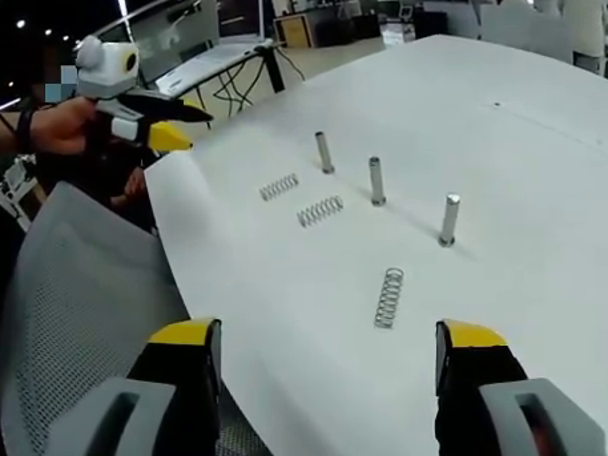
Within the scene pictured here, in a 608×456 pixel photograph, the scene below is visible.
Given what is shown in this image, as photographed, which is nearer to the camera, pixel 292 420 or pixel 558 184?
pixel 292 420

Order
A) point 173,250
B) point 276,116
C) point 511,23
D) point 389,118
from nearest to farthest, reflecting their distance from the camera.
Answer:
point 173,250
point 389,118
point 276,116
point 511,23

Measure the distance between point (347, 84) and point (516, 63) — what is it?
535 millimetres

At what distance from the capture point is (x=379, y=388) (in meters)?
0.180

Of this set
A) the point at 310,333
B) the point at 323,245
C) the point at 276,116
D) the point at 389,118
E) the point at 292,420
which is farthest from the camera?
the point at 276,116

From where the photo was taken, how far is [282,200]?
1.181ft

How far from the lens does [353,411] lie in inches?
6.84

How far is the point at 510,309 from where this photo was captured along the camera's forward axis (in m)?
0.184

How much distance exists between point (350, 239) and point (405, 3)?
5773 millimetres

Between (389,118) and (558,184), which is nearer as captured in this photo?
(558,184)

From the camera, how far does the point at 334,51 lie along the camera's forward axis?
3.853 m

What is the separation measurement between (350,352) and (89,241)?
311mm

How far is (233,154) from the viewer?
0.486 m

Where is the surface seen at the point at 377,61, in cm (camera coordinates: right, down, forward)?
(21.1, -48.5, 70.2)

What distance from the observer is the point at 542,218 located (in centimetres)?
22.6

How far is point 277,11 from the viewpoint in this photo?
4.358 meters

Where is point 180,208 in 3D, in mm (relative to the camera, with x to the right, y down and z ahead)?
(-195, -28, 414)

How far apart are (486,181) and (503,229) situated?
0.079m

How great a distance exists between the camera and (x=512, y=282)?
0.198m

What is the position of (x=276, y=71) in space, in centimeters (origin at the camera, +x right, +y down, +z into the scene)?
(-8.9, -46.0, 73.8)

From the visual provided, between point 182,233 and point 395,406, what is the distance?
33.0 cm

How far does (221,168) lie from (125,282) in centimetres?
25.6

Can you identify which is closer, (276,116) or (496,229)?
(496,229)
